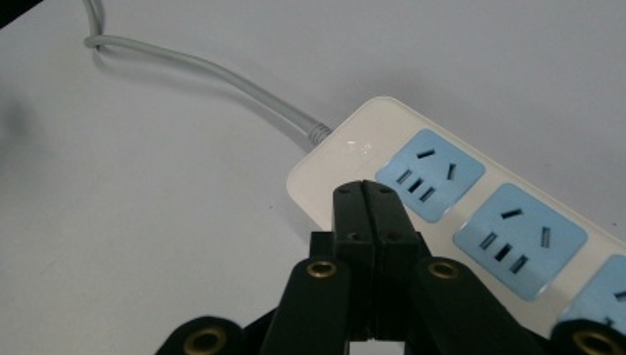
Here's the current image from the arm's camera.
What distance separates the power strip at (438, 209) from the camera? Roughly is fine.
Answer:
~144 millimetres
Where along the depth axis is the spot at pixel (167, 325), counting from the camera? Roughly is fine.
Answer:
~186 millimetres
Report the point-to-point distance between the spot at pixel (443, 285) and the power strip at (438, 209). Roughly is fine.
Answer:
~84 millimetres
